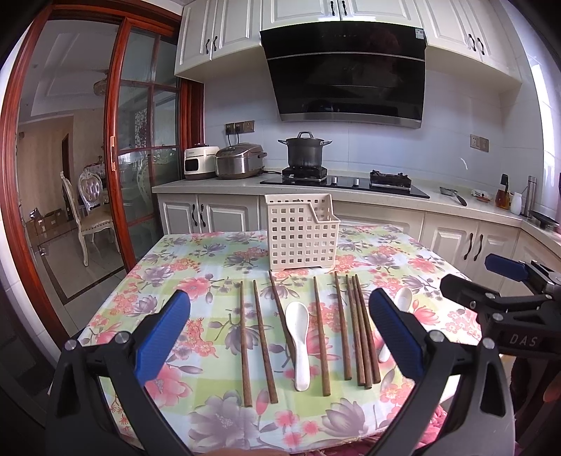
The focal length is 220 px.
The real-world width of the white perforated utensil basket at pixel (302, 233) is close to 14 cm.
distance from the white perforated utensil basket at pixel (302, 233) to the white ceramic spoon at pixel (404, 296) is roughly 23 cm
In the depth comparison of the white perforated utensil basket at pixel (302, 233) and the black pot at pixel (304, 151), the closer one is the white perforated utensil basket.
